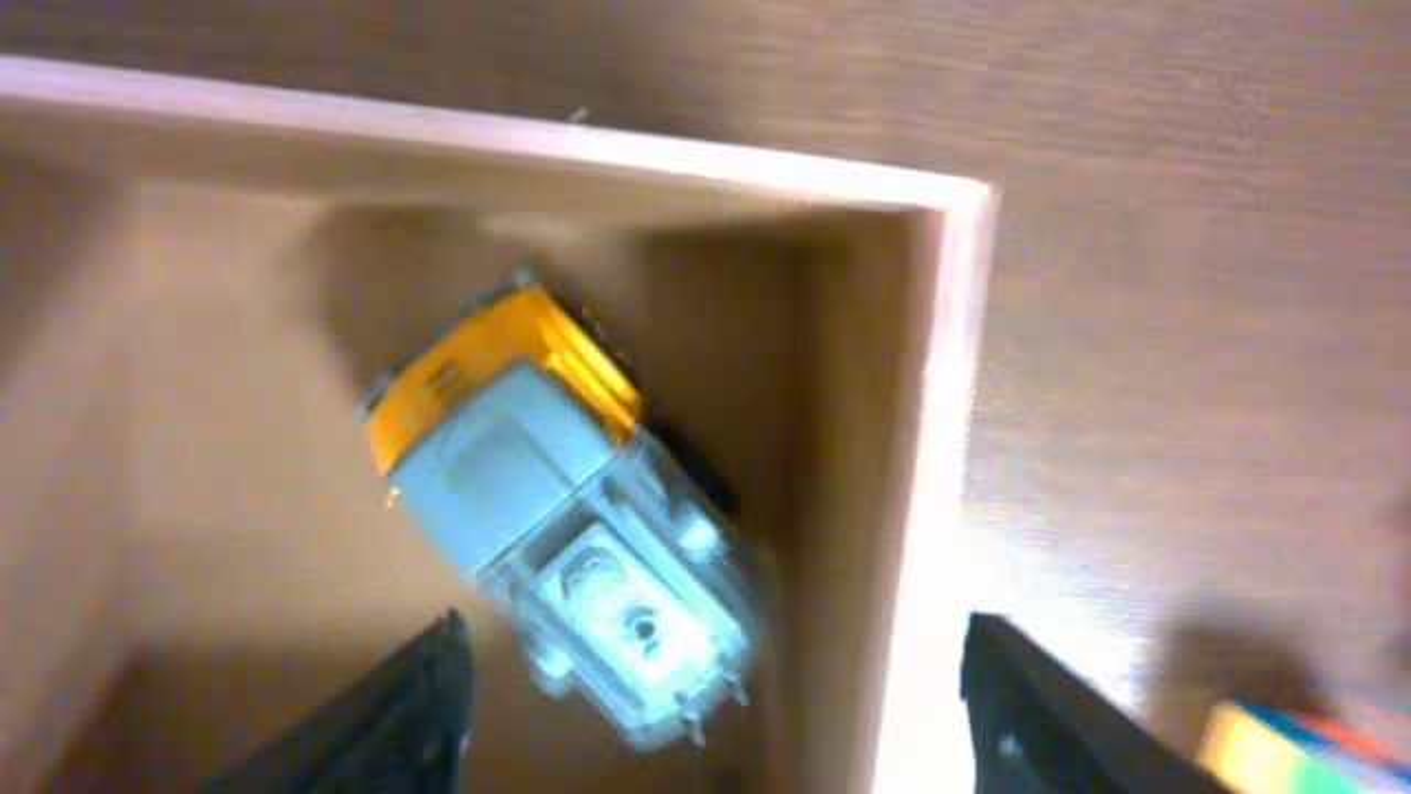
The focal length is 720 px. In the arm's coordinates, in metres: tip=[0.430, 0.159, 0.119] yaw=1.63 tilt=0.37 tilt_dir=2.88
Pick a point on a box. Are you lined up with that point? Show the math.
Box: at (256, 230)
Going straight down, the gripper lands at: (669, 551)
Error right in the picture ≈ -0.109 m
Error up in the picture ≈ 0.072 m
Picture right, in the arm's axes = (cos(yaw), sin(yaw)) = (cos(1.63), sin(1.63)) = (-0.059, 0.998)
Picture up, in the arm's axes = (-sin(yaw), cos(yaw)) = (-0.998, -0.059)
Move = error right * picture right + error up * picture up = -0.109 * (-0.059, 0.998) + 0.072 * (-0.998, -0.059) = (-0.065, -0.113) m
Target = tip + move = (0.430, 0.159) + (-0.065, -0.113) = (0.365, 0.046) m
Distance to move = sqrt((-0.065)^2 + (-0.113)^2) = 0.130 m
Lined up (within 0.02 m)? 0.130 >= 0.02, so no
